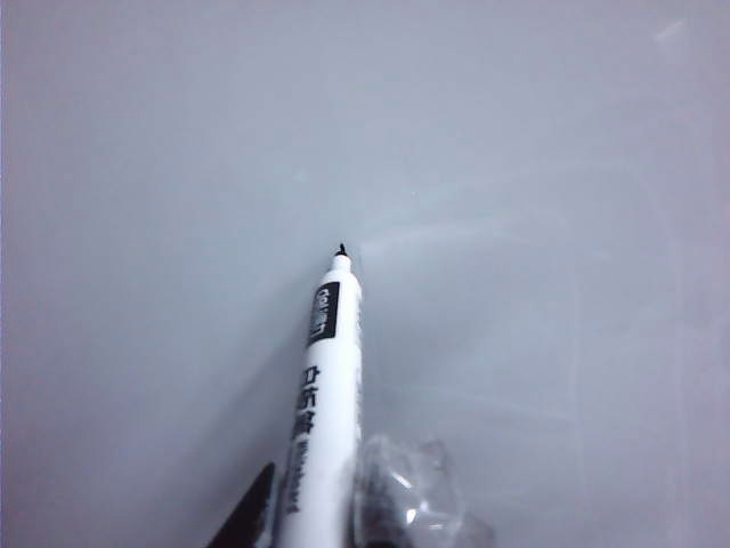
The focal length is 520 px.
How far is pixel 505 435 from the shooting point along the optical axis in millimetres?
168

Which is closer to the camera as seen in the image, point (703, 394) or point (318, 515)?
point (318, 515)

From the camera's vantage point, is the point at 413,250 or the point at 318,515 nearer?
the point at 318,515

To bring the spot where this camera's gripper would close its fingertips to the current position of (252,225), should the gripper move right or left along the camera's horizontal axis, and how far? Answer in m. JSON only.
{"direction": "left", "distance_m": 0.031}

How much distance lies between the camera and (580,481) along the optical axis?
6.58 inches

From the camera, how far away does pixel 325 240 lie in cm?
17.0

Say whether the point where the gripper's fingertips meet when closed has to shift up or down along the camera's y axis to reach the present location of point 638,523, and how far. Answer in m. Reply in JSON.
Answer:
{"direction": "down", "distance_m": 0.043}

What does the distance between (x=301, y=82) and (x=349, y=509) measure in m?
0.12

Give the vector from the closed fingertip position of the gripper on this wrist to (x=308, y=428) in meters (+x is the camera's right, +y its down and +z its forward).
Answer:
(-0.003, -0.007, 0.004)

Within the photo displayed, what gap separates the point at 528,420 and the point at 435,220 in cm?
7.0

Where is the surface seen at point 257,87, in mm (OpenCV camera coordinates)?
(-36, -58, 163)

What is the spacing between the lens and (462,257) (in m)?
0.16

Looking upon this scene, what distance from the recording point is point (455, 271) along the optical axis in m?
0.16

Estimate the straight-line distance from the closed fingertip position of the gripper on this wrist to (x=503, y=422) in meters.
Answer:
0.09

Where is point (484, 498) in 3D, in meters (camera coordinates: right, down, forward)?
(0.038, 0.076, 0.175)

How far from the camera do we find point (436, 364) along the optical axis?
0.557 feet

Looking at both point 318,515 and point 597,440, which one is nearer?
point 318,515

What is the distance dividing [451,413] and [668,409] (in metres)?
0.07

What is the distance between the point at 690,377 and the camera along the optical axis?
0.504 feet

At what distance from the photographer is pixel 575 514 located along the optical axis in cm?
17.0

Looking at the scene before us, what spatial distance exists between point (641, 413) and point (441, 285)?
0.07 metres

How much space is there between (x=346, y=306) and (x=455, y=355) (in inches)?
1.94

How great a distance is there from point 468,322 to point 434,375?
2.2 centimetres

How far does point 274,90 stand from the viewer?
0.16 metres

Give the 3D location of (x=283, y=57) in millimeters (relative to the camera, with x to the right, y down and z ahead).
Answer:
(-27, -66, 160)
